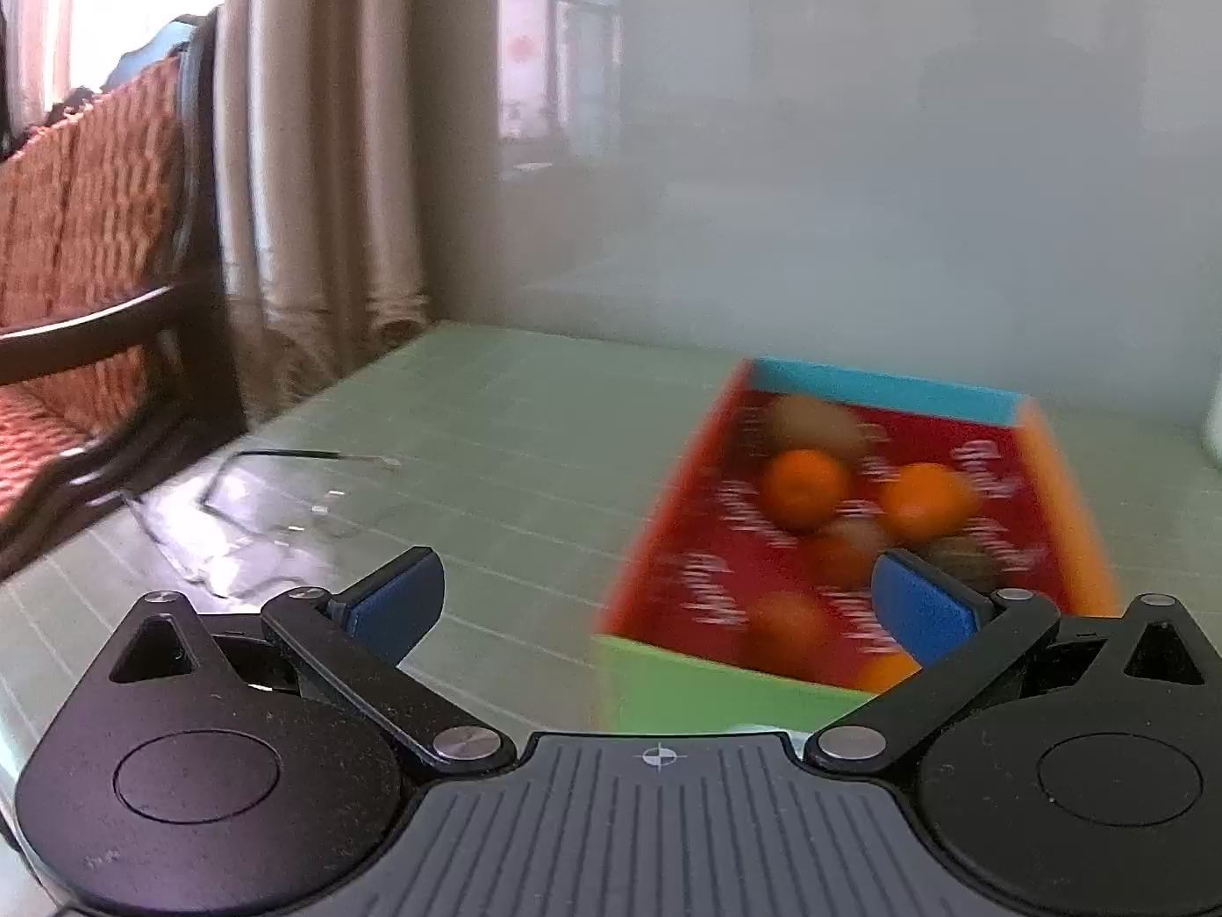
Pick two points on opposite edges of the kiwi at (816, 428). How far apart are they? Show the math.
Real size ≈ 5.5 cm
Edges: (765, 420), (865, 437)
Size in pixels = √((865 - 765)² + (437 - 420)²) = 101 px
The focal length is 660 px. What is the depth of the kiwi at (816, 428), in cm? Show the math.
Depth = focal length · real size / size in pixels = 660 · 5.5 / 101 = 35.9 cm
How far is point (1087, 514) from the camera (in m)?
0.323
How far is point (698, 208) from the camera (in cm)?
53.5
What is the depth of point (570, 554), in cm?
29.8
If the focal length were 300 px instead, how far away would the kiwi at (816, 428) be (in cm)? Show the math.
Depth = focal length · real size / size in pixels = 300 · 5.5 / 101 = 16.3 cm
